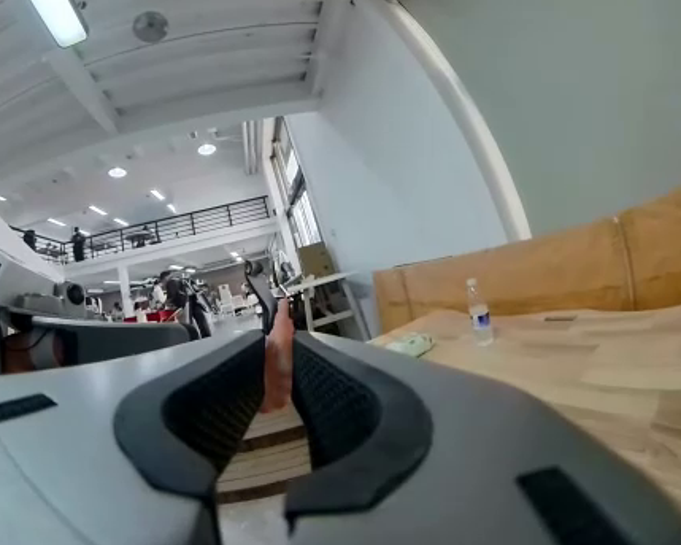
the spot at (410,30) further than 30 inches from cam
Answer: Yes
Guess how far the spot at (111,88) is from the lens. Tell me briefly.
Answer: It's about 38.3 inches away.
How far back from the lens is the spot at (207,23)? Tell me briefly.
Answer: Maybe 35.5 inches.
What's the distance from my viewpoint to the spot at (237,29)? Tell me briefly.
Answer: 41.9 inches, roughly.
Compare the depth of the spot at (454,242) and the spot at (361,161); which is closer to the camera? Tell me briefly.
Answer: That's the spot at (454,242).
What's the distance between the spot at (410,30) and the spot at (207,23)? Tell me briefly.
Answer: My estimate is 54.5 inches.
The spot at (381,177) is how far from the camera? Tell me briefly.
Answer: It's roughly 64.6 inches from the lens.
